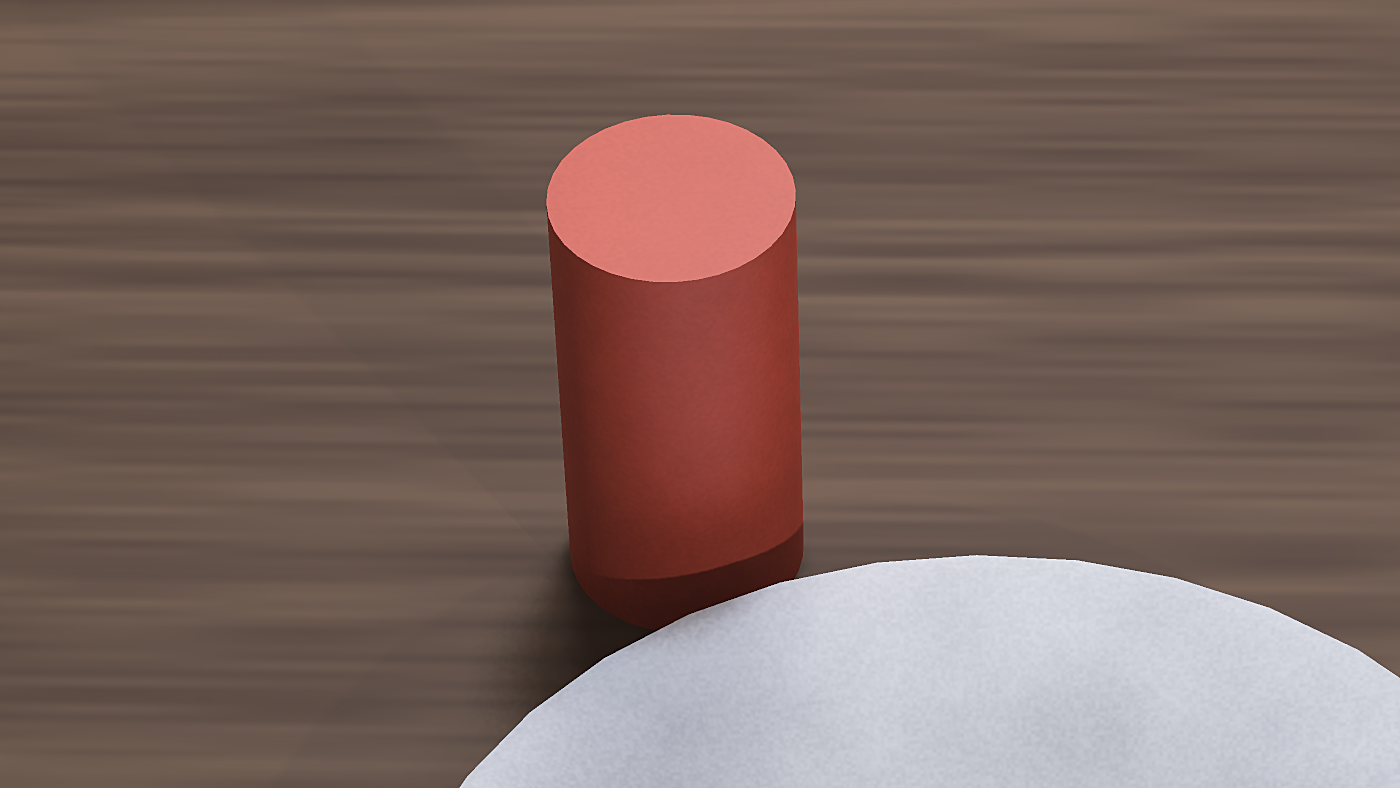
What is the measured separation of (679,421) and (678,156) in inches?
1.36

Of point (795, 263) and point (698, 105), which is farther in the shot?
point (698, 105)

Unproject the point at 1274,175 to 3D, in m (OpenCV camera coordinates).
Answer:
(0.085, -0.032, 0.765)

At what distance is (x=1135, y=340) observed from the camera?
29.15 inches

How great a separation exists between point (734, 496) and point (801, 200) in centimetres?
8.9

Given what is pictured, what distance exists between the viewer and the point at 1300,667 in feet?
2.203

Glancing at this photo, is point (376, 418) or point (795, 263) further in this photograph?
point (376, 418)

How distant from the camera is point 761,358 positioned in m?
0.672

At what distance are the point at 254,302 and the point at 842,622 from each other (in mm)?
118

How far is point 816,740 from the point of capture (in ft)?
2.208

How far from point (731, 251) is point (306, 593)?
88mm

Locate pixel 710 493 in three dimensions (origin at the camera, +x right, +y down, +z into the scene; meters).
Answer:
(0.001, 0.013, 0.684)

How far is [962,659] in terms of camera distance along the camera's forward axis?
2.227 feet

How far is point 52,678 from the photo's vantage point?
70.0 cm

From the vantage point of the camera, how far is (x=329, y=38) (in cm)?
79.3

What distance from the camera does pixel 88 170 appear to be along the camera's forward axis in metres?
0.773

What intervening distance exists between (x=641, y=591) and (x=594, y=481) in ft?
0.061

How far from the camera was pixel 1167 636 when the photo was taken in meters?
0.677

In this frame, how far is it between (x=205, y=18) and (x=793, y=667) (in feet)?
0.578

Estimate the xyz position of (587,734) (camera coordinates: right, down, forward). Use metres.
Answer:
(-0.014, 0.044, 0.667)
